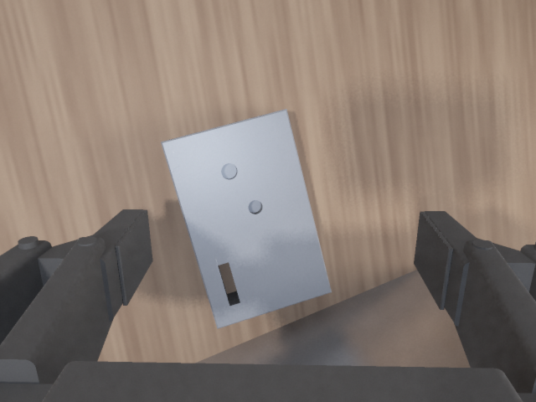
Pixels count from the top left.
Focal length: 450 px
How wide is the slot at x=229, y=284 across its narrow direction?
0.4 cm
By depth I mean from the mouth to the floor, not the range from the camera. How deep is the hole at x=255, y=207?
0.4 cm
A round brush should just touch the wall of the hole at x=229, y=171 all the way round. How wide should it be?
0.6 cm
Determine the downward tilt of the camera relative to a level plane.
77°
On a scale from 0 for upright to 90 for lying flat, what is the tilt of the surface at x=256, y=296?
90°
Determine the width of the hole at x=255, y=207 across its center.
0.5 cm
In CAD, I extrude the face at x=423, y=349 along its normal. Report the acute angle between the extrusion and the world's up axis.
90°
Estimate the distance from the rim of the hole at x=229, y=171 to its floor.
0.3 cm
